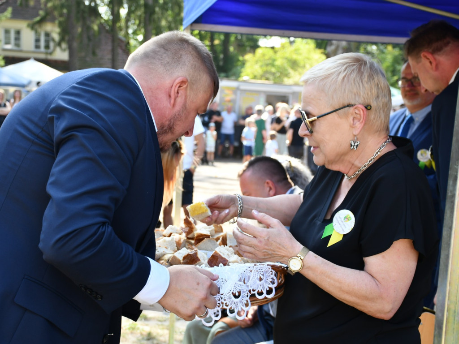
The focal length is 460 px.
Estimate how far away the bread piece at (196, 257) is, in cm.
206.1
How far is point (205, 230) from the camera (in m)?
2.590
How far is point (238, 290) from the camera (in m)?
1.851
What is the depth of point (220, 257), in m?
2.041
